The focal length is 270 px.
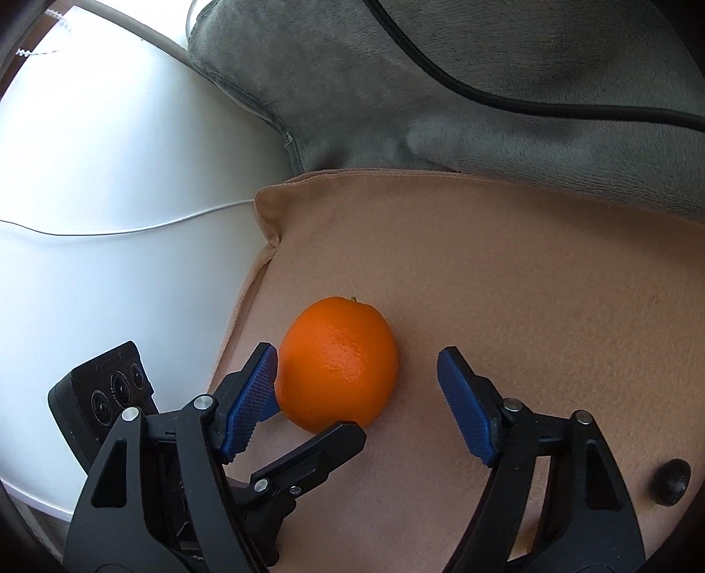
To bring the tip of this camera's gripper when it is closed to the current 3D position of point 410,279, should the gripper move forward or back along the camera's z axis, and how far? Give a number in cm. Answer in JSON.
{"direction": "forward", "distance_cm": 3.0}

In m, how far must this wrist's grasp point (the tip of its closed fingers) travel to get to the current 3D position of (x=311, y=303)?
0.085

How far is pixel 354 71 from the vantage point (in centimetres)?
12.1

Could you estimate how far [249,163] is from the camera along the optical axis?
230 mm

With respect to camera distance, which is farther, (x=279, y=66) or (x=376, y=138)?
(x=376, y=138)

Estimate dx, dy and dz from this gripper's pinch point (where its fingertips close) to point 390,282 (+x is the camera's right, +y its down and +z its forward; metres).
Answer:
(0.021, -0.034, 0.038)

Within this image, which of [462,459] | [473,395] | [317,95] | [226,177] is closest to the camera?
[473,395]

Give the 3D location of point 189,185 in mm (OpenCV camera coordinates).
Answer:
(-146, -83, 198)

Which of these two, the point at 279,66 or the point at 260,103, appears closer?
the point at 279,66

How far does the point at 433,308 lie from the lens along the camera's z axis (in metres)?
0.143

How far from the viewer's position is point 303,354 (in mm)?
119

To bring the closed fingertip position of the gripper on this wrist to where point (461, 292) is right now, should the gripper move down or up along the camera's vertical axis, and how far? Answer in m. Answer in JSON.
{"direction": "up", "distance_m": 0.029}

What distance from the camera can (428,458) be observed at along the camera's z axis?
11.3 centimetres

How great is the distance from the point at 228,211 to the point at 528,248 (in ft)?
0.796

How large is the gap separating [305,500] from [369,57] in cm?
27.3

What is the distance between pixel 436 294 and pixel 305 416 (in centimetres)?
9.4

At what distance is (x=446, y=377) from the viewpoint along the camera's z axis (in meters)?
0.100

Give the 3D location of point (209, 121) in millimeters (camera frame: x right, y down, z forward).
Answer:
(-131, -142, 189)

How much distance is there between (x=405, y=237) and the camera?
17.0 centimetres

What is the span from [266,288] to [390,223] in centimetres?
13.8

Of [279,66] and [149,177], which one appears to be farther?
[149,177]

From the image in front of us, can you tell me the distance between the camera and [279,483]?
0.083m

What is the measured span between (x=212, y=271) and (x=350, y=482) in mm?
216

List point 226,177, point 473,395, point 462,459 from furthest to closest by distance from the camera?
point 226,177 → point 462,459 → point 473,395

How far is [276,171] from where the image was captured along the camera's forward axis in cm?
25.0

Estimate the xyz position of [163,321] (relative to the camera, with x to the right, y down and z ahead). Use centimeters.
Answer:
(-18.1, 4.0, 21.0)

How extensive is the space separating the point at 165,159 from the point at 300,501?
291 mm
